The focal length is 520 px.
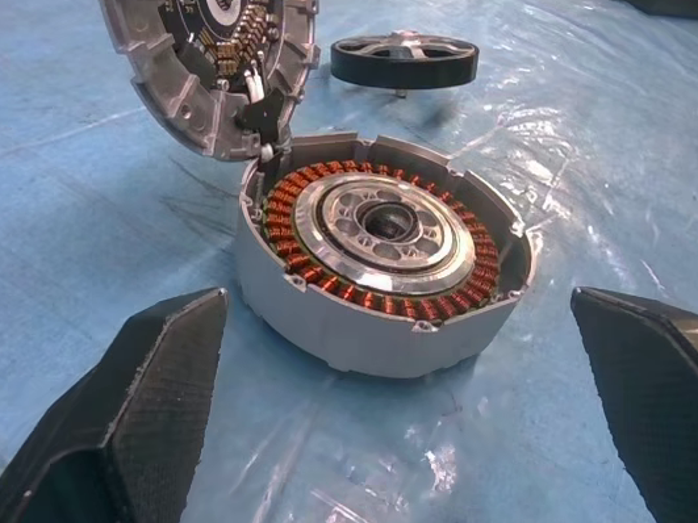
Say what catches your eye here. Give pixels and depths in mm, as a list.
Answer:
- motor housing (384,268): 143 mm

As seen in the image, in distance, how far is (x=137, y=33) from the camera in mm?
112

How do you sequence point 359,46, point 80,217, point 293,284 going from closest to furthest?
point 293,284 → point 80,217 → point 359,46

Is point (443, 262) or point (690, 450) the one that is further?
point (443, 262)

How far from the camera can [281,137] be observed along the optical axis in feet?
0.540

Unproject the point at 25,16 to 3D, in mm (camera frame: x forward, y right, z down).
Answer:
(269, -168, -128)

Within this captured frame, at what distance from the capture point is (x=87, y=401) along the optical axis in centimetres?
6.4

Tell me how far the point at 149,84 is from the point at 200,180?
0.273 ft

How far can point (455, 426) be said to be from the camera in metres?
0.147

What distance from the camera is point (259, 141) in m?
0.155

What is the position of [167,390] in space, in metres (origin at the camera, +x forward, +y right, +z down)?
(0.074, -0.026, 0.019)

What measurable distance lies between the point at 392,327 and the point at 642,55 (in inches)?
19.80

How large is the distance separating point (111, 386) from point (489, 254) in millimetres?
122

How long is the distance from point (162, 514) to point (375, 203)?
4.44 inches

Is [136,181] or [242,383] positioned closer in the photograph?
[242,383]

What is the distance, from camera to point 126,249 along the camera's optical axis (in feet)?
0.540

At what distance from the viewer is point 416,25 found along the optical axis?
40.8cm

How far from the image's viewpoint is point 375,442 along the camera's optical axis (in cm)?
13.7
